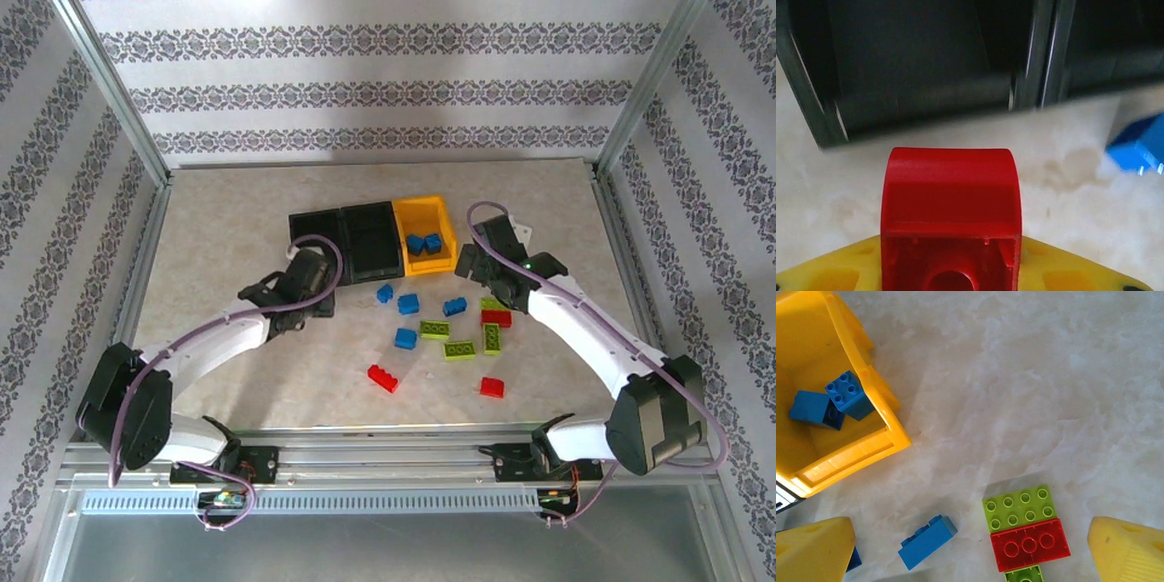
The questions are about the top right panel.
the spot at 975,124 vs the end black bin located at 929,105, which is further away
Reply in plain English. When the spot at 975,124 and the end black bin located at 929,105 are compared by camera distance, the farther is the spot at 975,124.
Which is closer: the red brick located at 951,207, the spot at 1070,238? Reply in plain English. In the comparison between the red brick located at 951,207 and the spot at 1070,238, the closer to the camera is the red brick located at 951,207.
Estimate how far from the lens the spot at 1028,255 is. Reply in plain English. The z-distance from the camera to the spot at 1028,255 is 0.080m.
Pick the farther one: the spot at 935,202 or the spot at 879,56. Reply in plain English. Of the spot at 935,202 and the spot at 879,56, the camera is farther from the spot at 879,56.
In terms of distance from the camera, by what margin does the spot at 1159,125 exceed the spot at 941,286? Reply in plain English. The distance from the camera to the spot at 1159,125 exceeds that to the spot at 941,286 by 0.120m.
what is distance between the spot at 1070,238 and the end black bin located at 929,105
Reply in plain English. From the spot at 1070,238 to the end black bin located at 929,105 it is 0.121m.
